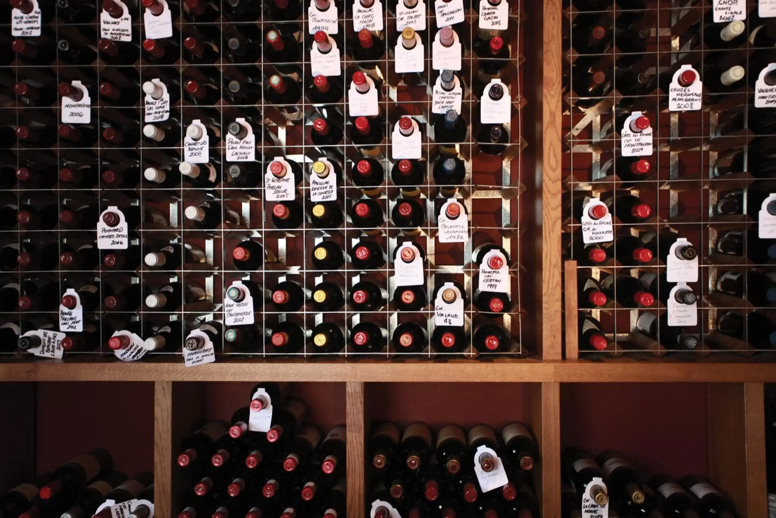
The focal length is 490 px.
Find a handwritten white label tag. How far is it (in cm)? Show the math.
Pixel: (491, 475)
Opposite edges: (481, 446), (496, 488)
Size in pixels = √((496 - 481)² + (488 - 446)²) = 45 px
True size ≈ 8.7 cm
Distance from the camera = focal length · true size / size in pixels = 490 · 8.7 / 45 = 94.7 cm
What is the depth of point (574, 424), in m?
1.158
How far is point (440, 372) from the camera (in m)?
0.941
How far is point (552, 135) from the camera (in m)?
0.948
